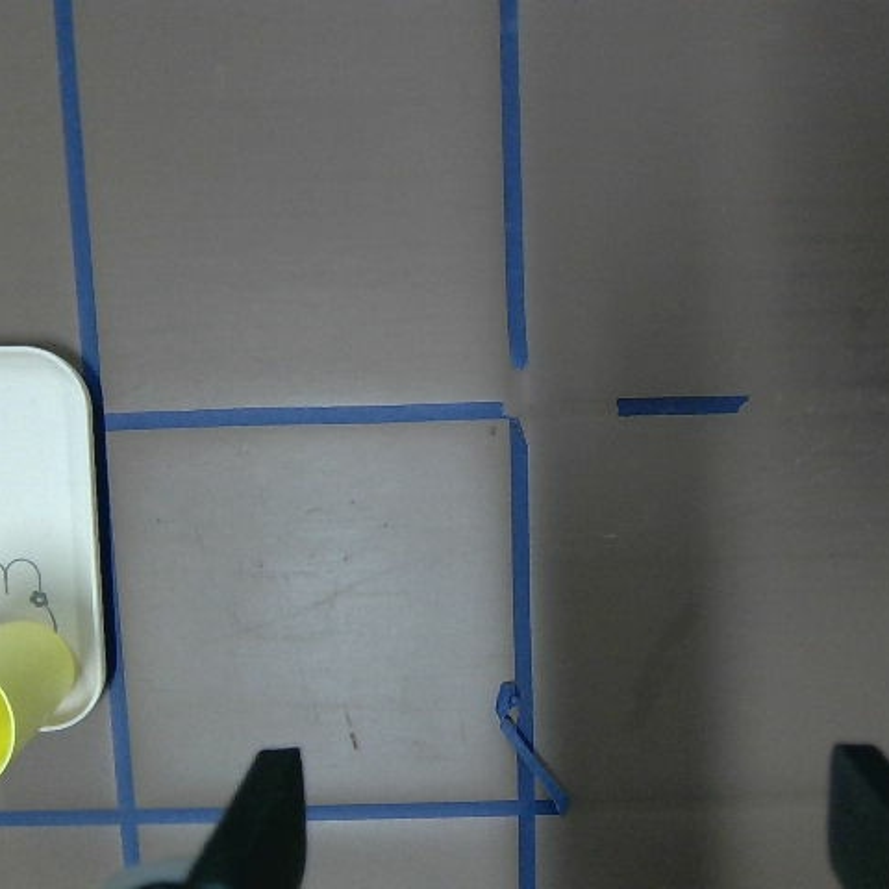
I need to line up with the yellow plastic cup. How far sideways? A rough figure will do.
Answer: left: 26 centimeters
What's the along-axis gap between the gripper tips and the yellow plastic cup? A rough figure will do.
Answer: 27 centimeters
